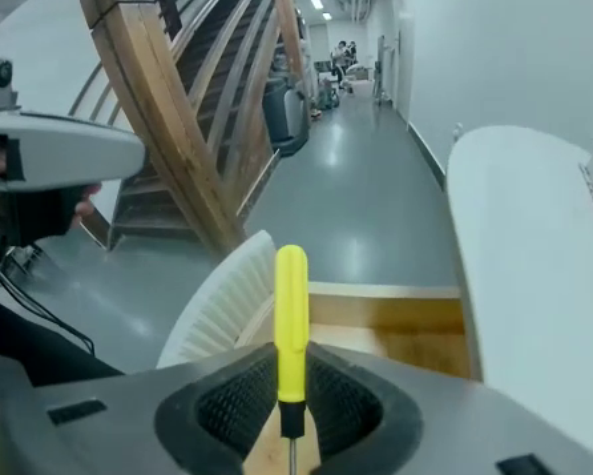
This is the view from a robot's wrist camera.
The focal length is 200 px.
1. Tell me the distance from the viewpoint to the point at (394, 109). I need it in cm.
About 250.1 centimetres from the camera.
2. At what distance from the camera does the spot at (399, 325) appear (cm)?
The spot at (399, 325) sits about 24.0 centimetres away.
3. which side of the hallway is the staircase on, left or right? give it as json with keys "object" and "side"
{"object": "staircase", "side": "left"}
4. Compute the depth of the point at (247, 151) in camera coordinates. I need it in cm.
That's 126.1 centimetres.
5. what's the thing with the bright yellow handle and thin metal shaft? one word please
screwdriver
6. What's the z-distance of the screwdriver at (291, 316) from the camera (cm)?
Approximately 10.6 centimetres.
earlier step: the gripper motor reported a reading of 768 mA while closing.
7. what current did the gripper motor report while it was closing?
it reported 768 mA while closing.
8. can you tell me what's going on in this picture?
a gripper is holding a tool upright in a long indoor hallway, with a wooden-framed staircase on the left and some people far off in the background.
